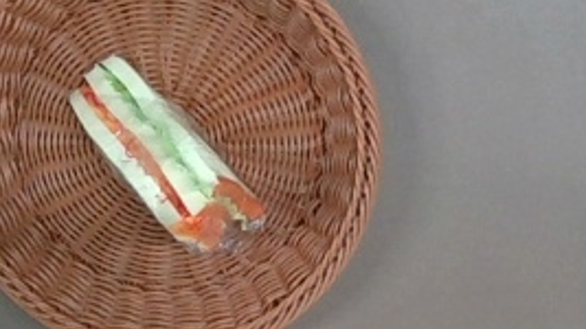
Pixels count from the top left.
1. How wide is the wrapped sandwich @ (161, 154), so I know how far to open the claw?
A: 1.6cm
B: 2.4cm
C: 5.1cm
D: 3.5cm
C
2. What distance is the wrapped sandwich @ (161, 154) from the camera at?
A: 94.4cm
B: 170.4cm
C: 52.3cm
C
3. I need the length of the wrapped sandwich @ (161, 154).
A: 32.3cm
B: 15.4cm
B
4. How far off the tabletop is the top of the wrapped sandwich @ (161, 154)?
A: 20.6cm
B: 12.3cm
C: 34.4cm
B
